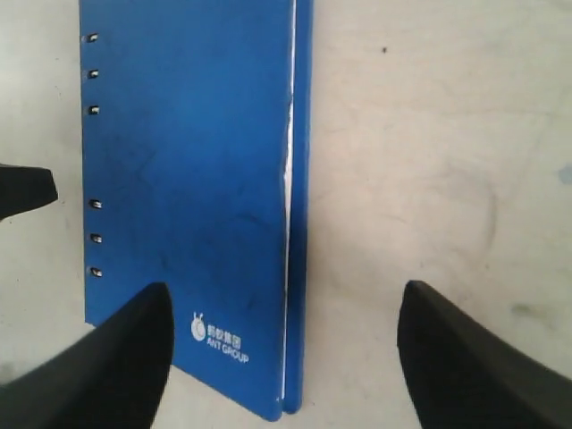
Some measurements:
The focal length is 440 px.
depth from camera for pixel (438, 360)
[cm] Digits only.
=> 9.2
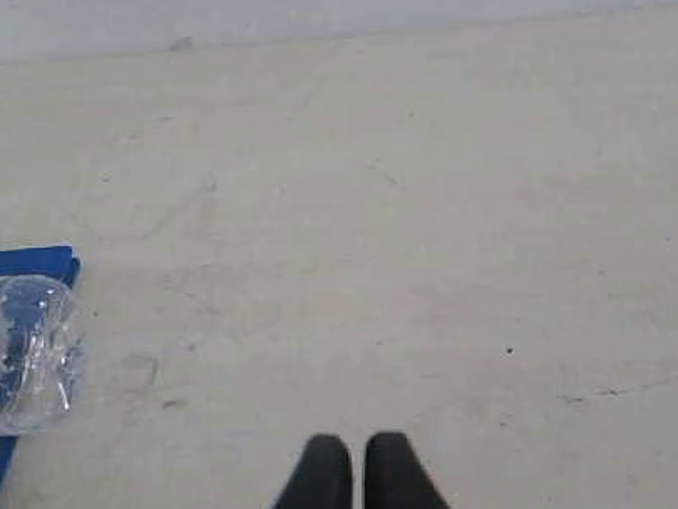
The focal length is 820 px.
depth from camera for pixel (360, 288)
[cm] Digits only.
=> 40.7
